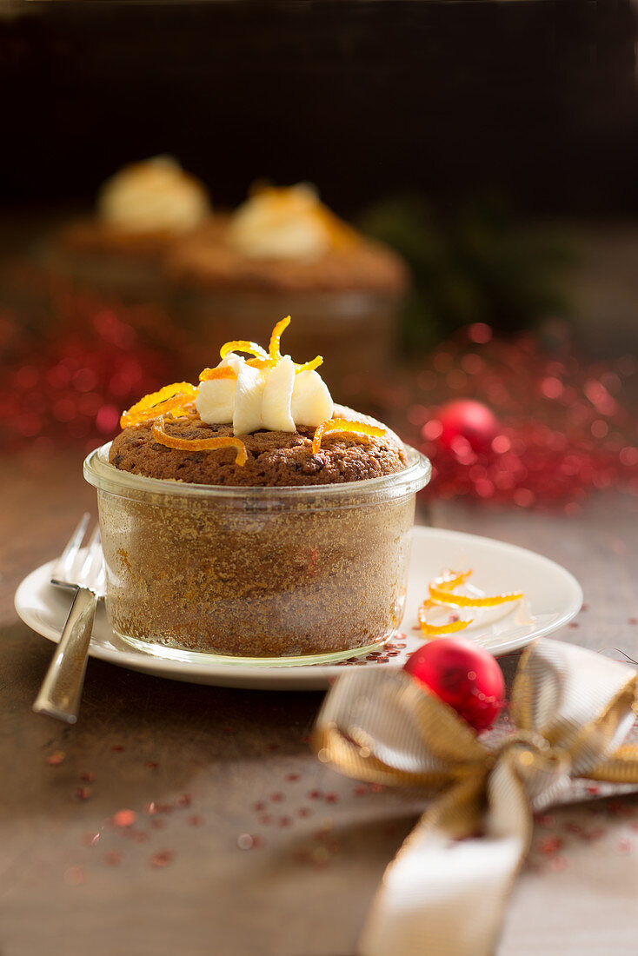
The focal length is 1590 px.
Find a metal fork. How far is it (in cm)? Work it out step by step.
Pixel: (76, 625)
Endpoints: (58, 719), (87, 513)
Span in pixels = sqrt((87 - 58)^2 + (719 - 513)^2) = 208 px
True span: about 6.1 cm
Distance = focal length * true span / span in pixels = 1590 * 6.1 / 208 = 46.6 cm
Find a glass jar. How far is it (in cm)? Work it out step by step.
Pixel: (256, 565)
Endpoints: (107, 562), (406, 565)
Span in pixels = sqrt((406 - 107)^2 + (565 - 562)^2) = 299 px
True span: about 8.6 cm
Distance = focal length * true span / span in pixels = 1590 * 8.6 / 299 = 45.7 cm
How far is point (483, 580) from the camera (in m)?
0.532
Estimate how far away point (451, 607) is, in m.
0.516
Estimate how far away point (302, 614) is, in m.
0.459
